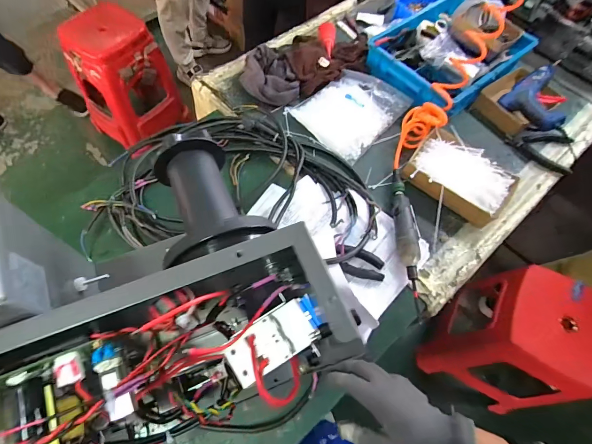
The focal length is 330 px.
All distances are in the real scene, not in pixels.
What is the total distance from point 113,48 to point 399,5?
99.9 cm

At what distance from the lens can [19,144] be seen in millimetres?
1613

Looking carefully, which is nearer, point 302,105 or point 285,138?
point 285,138

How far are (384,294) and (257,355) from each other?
0.450 meters

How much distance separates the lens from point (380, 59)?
2.922 feet

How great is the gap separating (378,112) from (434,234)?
319 mm

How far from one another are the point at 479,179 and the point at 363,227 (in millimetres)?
296

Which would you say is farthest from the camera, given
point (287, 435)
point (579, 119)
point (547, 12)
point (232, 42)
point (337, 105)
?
point (232, 42)

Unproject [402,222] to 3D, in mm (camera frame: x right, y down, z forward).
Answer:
(208, 2, 683)

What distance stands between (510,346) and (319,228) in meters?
0.705

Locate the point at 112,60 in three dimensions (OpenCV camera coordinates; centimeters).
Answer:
(-70.4, -61.3, 125.3)

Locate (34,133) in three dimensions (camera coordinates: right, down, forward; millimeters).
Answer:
(-1359, -458, 1657)

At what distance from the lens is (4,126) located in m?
1.635

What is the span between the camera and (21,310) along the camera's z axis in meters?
0.178

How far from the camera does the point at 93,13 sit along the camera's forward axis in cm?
123.4

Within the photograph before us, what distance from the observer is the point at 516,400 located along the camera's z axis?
41.83 inches

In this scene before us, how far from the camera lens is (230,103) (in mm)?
832

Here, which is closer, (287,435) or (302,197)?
(287,435)

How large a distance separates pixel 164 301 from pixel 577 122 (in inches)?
45.65

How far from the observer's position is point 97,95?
144.6 cm

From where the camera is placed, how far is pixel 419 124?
80.8 cm

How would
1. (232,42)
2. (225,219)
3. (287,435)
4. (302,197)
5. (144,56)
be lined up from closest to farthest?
1. (225,219)
2. (287,435)
3. (302,197)
4. (144,56)
5. (232,42)
